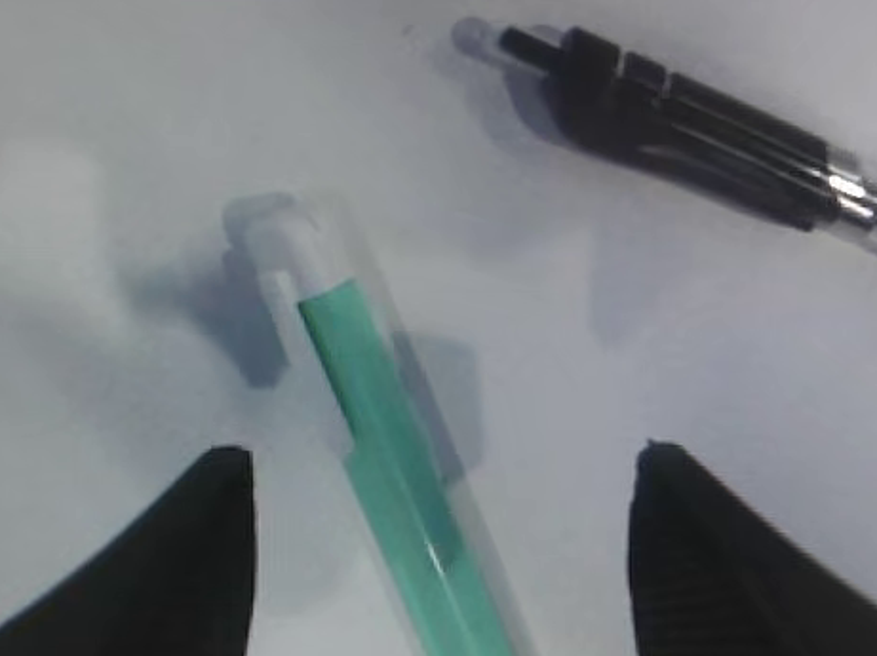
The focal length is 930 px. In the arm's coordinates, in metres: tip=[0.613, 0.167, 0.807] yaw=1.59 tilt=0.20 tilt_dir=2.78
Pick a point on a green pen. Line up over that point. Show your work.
Green pen: at (392, 470)
Where the gripper would land: (430, 449)
Offset right in the picture ~ -0.006 m
Offset up in the picture ~ -0.003 m
Picture right, in the arm's axes = (cos(yaw), sin(yaw)) = (cos(1.59), sin(1.59)) = (-0.019, 1.000)
Picture up, in the arm's axes = (-sin(yaw), cos(yaw)) = (-1.000, -0.019)
Move = offset right * picture right + offset up * picture up = -0.006 * (-0.019, 1.000) + (-0.003) * (-1.000, -0.019) = (0.003, -0.006) m
Target = tip + move = (0.613, 0.167) + (0.003, -0.006) = (0.616, 0.161) m
Length of the move = sqrt(0.003**2 + (-0.006)**2) = 0.007 m
Lined up already (within 0.02 m)? 0.007 < 0.02, so yes
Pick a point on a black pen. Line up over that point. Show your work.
Black pen: at (621, 107)
Where the gripper would land: (430, 449)
Offset right in the picture ~ 0.028 m
Offset up in the picture ~ 0.051 m
Picture right, in the arm's axes = (cos(yaw), sin(yaw)) = (cos(1.59), sin(1.59)) = (-0.019, 1.000)
Picture up, in the arm's axes = (-sin(yaw), cos(yaw)) = (-1.000, -0.019)
Move = offset right * picture right + offset up * picture up = 0.028 * (-0.019, 1.000) + 0.051 * (-1.000, -0.019) = (-0.052, 0.027) m
Target = tip + move = (0.613, 0.167) + (-0.052, 0.027) = (0.561, 0.194) m
Length of the move = sqrt((-0.052)**2 + 0.027**2) = 0.059 m
Lined up already (within 0.02 m)? 0.059 >= 0.02, so no
